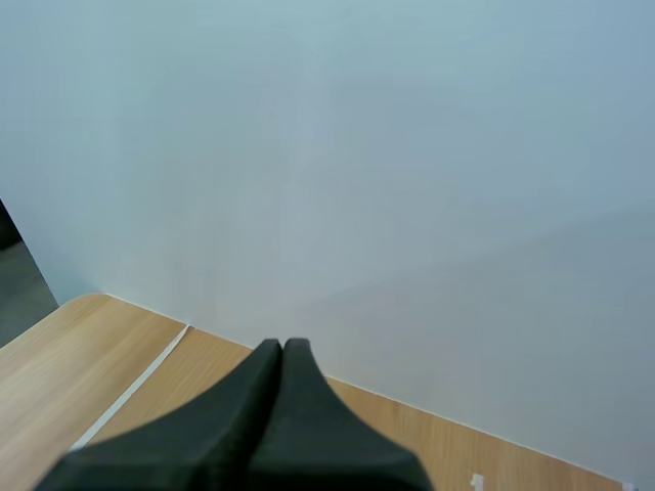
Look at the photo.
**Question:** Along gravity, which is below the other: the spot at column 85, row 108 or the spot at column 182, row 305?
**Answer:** the spot at column 182, row 305

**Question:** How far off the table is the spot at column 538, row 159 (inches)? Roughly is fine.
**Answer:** 14 inches

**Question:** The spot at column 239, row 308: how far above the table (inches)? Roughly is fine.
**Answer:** 3 inches

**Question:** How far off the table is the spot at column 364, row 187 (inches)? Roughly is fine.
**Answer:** 12 inches

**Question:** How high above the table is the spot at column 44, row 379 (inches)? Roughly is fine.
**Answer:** 0 inches

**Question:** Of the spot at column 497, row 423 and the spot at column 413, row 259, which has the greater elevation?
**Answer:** the spot at column 413, row 259

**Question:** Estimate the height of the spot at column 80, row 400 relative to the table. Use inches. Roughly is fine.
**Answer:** 0 inches

